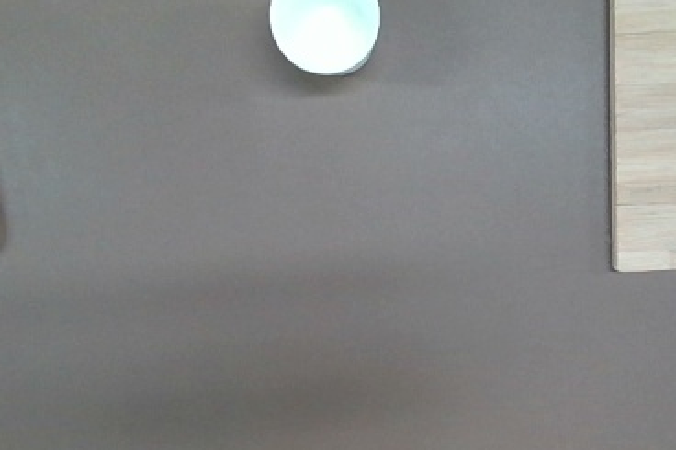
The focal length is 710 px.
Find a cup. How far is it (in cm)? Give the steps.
Location: (324, 8)
Endpoints: (270, 15), (379, 15)
Apparent size = 379 - 270 = 109 px
Real size ≈ 7.6 cm
Depth = focal length × real size / apparent size = 710 × 7.6 / 109 = 49.5 cm
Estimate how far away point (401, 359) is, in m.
0.62
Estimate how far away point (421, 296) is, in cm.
60.7
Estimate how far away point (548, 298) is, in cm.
60.5
